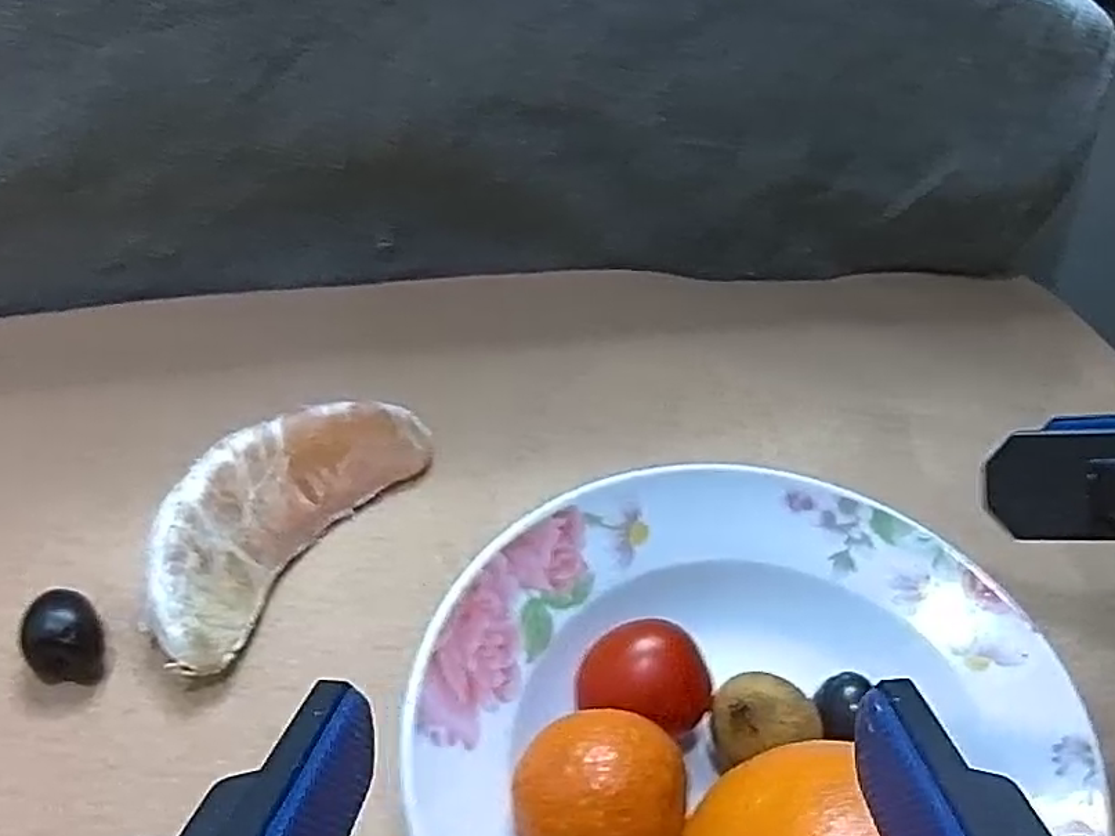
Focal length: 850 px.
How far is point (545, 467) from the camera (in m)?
0.274
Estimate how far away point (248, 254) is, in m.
0.291
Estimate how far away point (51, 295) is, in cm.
26.2
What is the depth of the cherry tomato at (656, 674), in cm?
19.8
